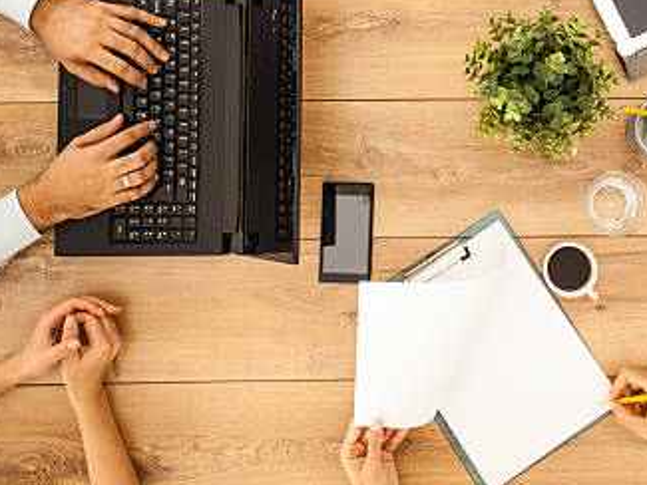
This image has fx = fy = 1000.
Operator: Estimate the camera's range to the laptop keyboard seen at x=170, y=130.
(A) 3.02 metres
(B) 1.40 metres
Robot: B
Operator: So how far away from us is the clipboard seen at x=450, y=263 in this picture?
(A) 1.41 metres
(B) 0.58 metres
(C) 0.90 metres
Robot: A
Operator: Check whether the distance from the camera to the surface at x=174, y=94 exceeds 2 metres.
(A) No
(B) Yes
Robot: A
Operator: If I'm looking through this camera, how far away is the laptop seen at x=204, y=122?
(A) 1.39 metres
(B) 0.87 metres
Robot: A
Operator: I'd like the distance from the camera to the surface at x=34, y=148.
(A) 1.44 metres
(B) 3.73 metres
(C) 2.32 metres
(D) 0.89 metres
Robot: A
